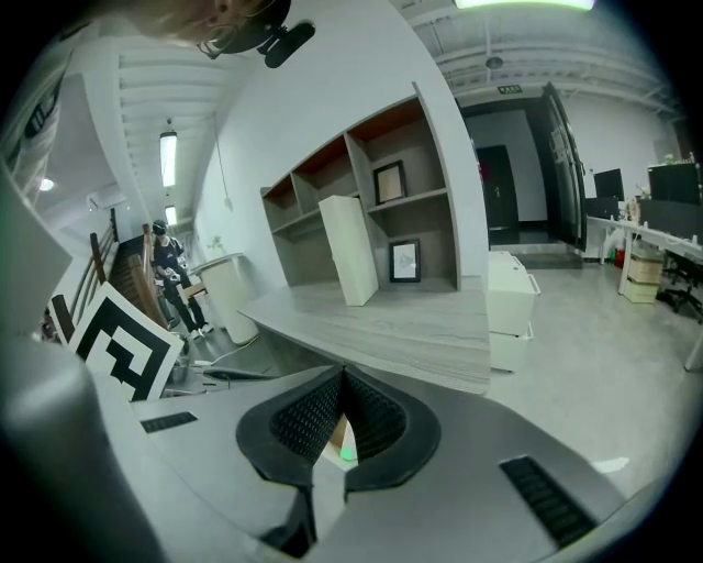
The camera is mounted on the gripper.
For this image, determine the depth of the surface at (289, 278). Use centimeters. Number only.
95.3
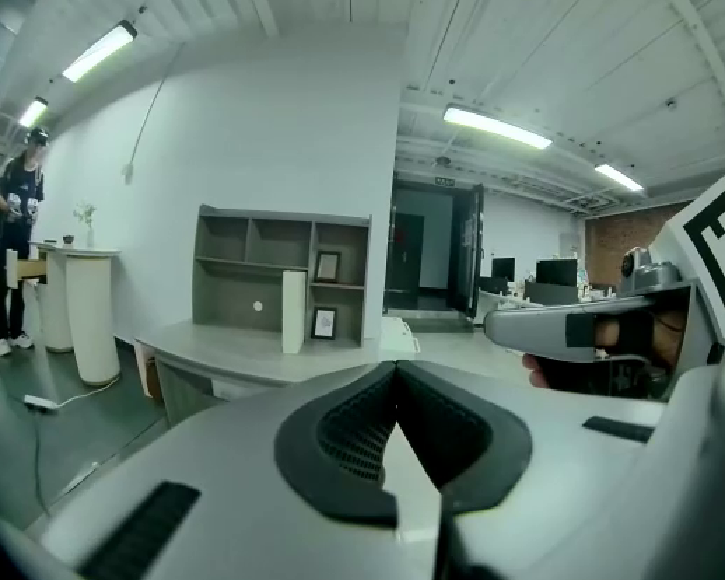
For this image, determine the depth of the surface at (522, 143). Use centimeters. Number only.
191.7
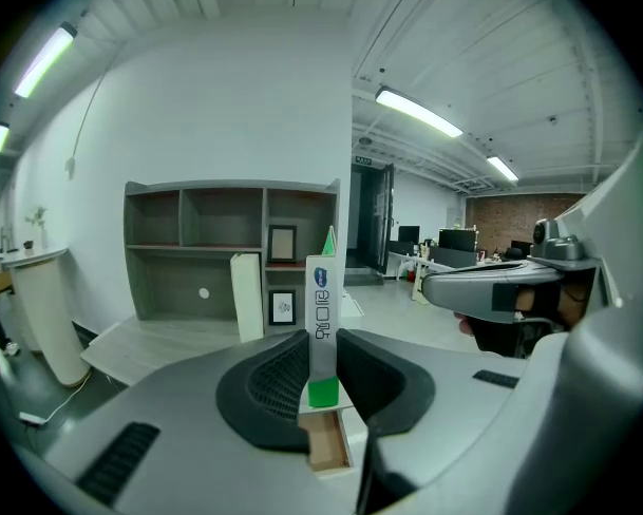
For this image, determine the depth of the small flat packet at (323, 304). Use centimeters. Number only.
11.3
